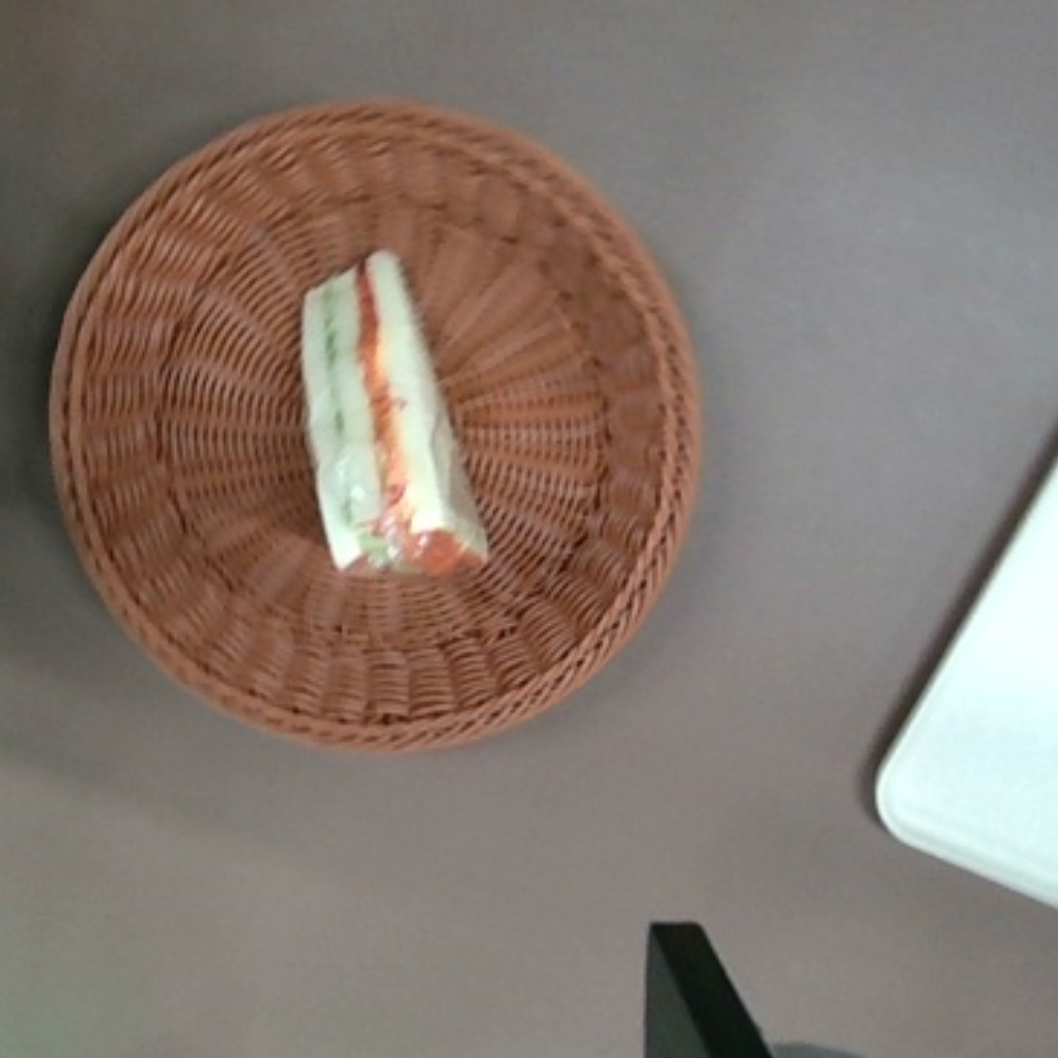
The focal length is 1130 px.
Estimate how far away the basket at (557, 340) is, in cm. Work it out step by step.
Actual size ≈ 29.1 cm
Edges: (376, 102), (376, 749)
Size in the image = 749 - 102 = 647 px
Depth = focal length * actual size / size in the image = 1130 * 29.1 / 647 = 50.8 cm
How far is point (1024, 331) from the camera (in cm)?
53.4
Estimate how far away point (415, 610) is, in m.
0.570
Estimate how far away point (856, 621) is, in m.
0.576
